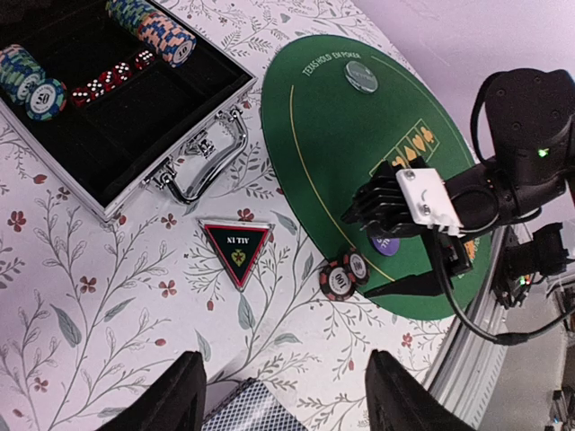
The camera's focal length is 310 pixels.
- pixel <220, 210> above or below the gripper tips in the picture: above
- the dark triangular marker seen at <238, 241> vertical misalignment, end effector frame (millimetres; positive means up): -46
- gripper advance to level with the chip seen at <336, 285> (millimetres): 162
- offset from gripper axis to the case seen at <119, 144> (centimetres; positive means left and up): 13.3, 4.3
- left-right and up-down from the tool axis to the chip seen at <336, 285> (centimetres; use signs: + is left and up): -4.8, -9.7
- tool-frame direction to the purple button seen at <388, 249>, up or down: down
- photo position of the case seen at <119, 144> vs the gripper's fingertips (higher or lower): higher
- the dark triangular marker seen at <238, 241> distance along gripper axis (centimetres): 15.7
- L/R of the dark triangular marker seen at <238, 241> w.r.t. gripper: left
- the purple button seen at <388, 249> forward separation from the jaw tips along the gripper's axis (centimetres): 21.9
